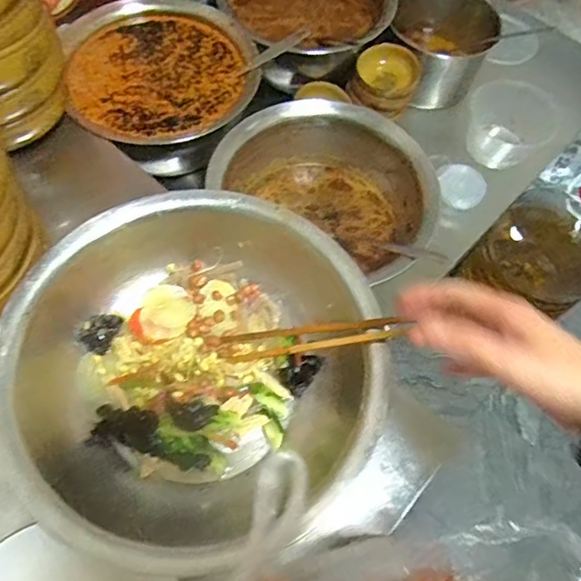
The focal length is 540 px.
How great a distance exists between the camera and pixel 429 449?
4.394 ft

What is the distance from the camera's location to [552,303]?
136.7cm

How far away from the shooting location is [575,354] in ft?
1.09

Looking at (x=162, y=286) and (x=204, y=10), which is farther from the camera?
(x=204, y=10)

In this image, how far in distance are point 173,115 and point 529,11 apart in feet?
2.87

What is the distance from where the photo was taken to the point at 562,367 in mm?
329

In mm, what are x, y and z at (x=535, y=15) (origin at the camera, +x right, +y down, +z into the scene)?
(530, -596, 1169)

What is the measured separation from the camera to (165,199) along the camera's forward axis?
0.55 meters

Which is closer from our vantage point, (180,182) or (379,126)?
(379,126)

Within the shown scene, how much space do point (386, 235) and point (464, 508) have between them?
80.3 centimetres

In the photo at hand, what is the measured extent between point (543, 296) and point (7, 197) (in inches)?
50.48

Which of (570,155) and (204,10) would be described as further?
(570,155)

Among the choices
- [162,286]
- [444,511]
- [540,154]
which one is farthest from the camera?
[444,511]

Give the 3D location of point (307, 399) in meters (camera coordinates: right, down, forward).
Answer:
(0.018, 0.113, 0.565)

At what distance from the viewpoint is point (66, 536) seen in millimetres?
407

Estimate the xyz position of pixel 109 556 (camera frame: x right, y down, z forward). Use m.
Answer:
(-0.135, 0.197, 0.403)

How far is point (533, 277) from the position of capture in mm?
1378

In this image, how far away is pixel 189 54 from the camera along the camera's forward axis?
0.81m

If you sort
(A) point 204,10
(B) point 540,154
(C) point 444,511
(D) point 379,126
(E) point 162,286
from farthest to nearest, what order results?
(C) point 444,511 > (B) point 540,154 > (A) point 204,10 > (D) point 379,126 > (E) point 162,286

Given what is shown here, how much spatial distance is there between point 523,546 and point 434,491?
21.5 cm

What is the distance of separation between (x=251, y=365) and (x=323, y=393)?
7.9 centimetres

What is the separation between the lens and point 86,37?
803mm

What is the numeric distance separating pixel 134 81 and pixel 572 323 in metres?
1.34
